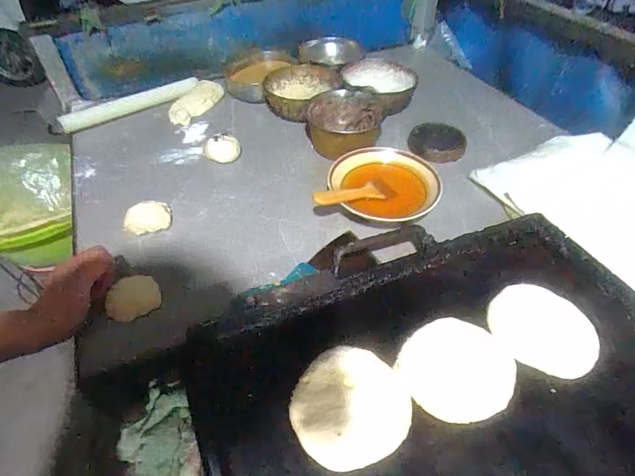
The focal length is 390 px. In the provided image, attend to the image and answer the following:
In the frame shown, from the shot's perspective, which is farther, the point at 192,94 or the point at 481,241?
the point at 192,94

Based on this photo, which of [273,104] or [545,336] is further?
[273,104]

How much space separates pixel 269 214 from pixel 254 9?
0.53 meters

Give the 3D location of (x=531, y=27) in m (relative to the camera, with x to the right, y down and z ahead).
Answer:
(0.457, -0.450, 0.827)

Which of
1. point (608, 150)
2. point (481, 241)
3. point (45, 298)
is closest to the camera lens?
point (45, 298)

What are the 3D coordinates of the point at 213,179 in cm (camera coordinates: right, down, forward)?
(-17.7, -10.0, 66.0)

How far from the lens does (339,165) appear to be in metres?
0.62

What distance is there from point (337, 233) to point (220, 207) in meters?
0.19

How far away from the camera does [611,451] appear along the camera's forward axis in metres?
0.41

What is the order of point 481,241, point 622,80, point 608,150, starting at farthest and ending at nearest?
point 622,80 > point 608,150 > point 481,241

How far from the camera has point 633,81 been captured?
2.365ft

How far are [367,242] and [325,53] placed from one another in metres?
0.63

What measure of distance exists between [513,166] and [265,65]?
0.56 m

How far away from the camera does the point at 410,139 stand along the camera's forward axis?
759 millimetres

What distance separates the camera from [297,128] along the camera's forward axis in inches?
29.88

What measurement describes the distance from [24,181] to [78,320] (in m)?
0.77

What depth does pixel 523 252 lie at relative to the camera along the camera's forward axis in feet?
1.67

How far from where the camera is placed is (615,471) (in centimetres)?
39.9

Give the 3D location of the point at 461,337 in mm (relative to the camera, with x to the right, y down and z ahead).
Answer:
(165, 114, 442)

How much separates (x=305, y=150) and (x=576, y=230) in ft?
1.68

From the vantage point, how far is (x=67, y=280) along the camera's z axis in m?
0.45

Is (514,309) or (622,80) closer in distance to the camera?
(514,309)

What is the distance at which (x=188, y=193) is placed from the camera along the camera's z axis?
2.073 ft
